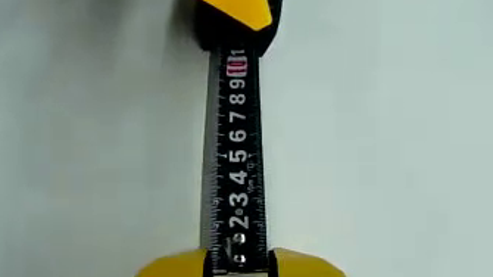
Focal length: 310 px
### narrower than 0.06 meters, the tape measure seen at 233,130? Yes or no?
yes

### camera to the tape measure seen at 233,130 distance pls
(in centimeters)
14.6 centimeters, roughly.

